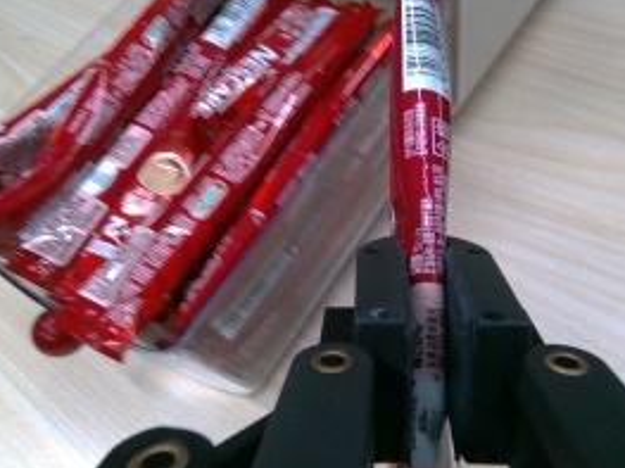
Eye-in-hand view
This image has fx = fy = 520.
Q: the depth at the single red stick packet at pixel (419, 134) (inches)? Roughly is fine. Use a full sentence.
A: The single red stick packet at pixel (419, 134) lies at roughly 4 in from the camera.
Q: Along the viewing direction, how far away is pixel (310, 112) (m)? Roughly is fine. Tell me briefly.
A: In camera coordinates, pixel (310, 112) has a depth of 0.17 m.
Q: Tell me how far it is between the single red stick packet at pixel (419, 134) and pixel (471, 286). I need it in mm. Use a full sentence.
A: The vector from the single red stick packet at pixel (419, 134) to pixel (471, 286) has a length of 36 mm.
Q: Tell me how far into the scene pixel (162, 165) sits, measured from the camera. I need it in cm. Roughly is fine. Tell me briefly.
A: The camera is separated from pixel (162, 165) by 18 cm.
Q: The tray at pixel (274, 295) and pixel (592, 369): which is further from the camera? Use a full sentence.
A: Of the tray at pixel (274, 295) and pixel (592, 369), the one with the larger depth is the tray at pixel (274, 295).
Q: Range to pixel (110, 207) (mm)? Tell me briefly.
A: The camera sees pixel (110, 207) at a depth of 179 mm.
